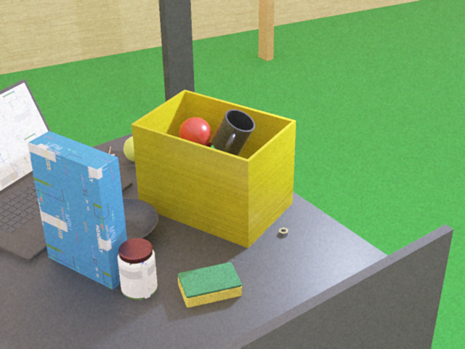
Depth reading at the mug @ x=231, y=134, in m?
1.5 m

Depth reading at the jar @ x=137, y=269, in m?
1.4 m

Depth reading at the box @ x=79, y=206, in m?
1.4 m

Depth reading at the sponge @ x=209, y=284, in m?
1.4 m

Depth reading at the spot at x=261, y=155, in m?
1.5 m

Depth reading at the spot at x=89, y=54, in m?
4.0 m

